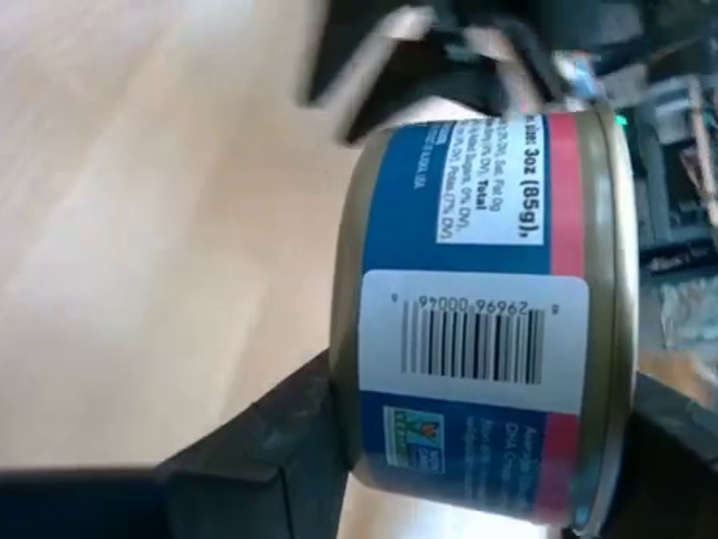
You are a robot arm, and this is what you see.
The longest side of the blue-and-red labelled can at (483,345) is approximately 6.7 centimeters.
For the blue-and-red labelled can at (483,345), the width is 4.5 centimeters.
The camera sees the blue-and-red labelled can at (483,345) at a depth of 7.4 centimeters.
